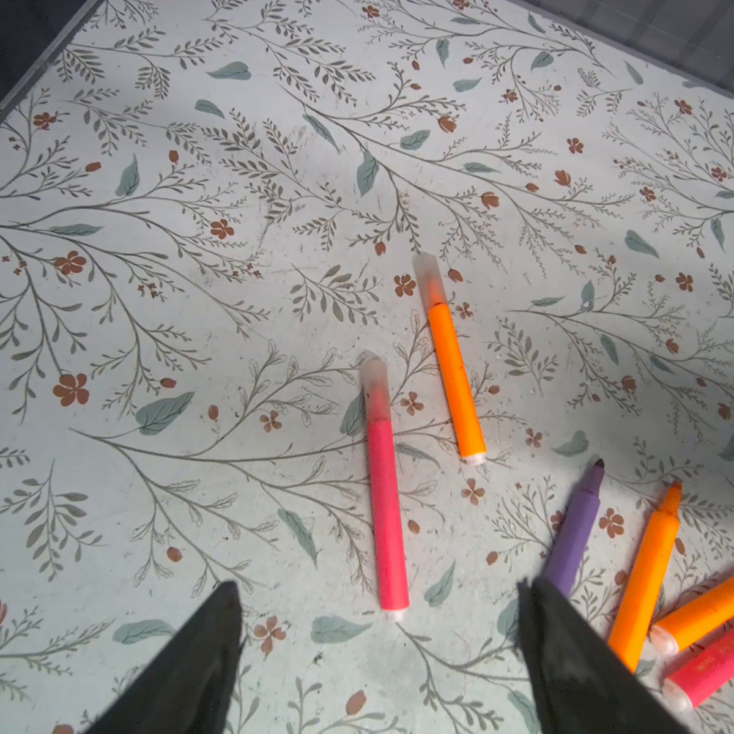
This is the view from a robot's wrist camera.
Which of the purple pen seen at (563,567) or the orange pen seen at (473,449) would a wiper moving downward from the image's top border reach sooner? The orange pen
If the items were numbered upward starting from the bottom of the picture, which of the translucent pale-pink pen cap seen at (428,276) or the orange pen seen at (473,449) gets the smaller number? The orange pen
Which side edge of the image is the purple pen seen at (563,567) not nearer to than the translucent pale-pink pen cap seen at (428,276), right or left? Left
